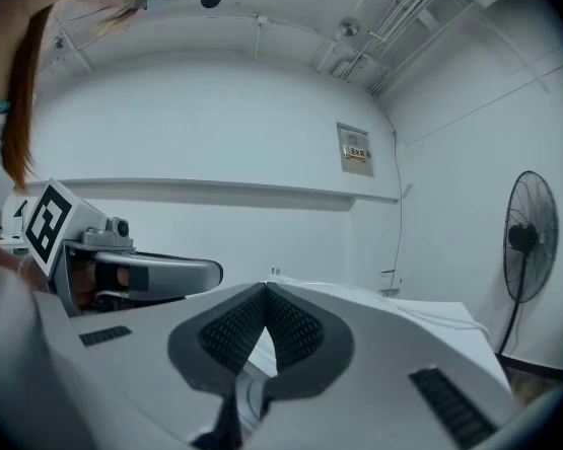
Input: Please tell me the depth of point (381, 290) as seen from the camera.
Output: It's 5 ft away.
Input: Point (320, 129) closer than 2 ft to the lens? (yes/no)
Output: No
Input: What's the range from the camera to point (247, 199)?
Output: About 4 ft from the camera.
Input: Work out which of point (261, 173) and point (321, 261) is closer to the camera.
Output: Point (261, 173), it seems.
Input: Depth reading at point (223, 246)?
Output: It's 4 ft away.
